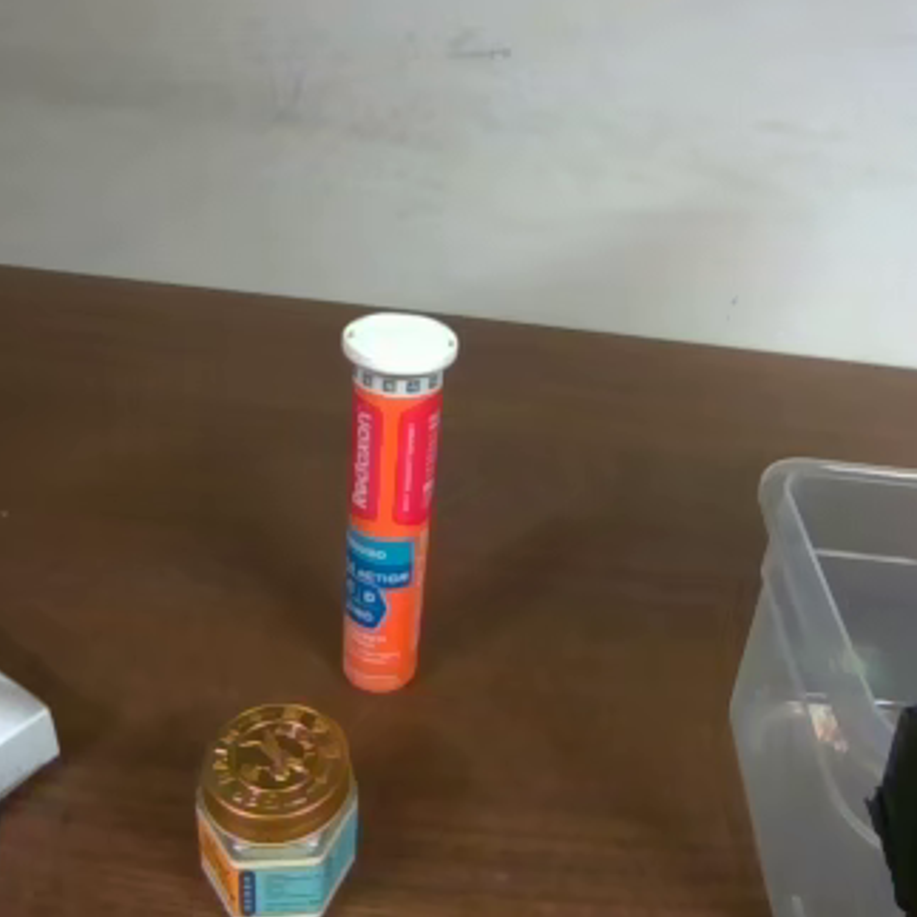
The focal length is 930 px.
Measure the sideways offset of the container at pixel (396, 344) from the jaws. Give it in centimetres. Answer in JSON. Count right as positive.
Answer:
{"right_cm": -1.5}
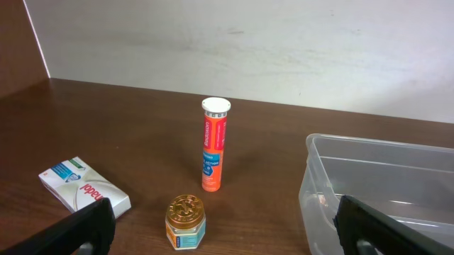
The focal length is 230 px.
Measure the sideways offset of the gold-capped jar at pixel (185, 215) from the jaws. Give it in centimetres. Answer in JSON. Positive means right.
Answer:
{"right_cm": -4.3}
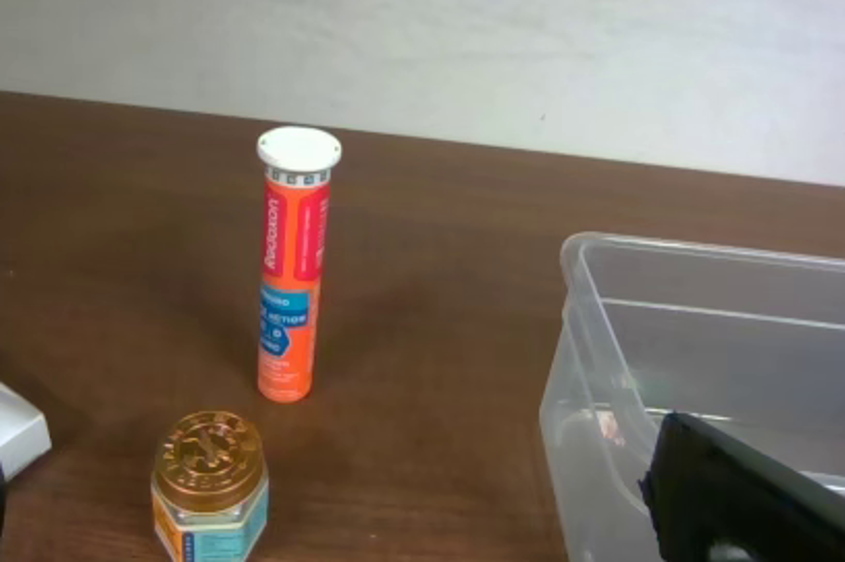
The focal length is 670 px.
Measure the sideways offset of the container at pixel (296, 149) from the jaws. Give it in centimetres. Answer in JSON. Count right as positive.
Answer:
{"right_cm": -1.5}
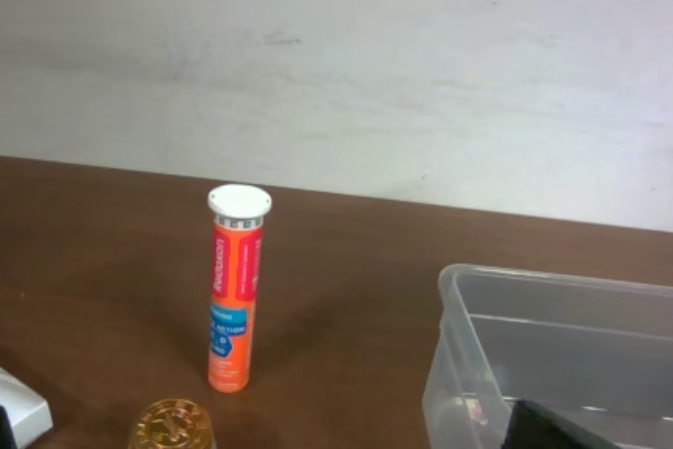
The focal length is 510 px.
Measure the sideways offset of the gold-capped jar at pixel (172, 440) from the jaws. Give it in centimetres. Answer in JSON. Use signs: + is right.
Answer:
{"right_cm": -4.3}
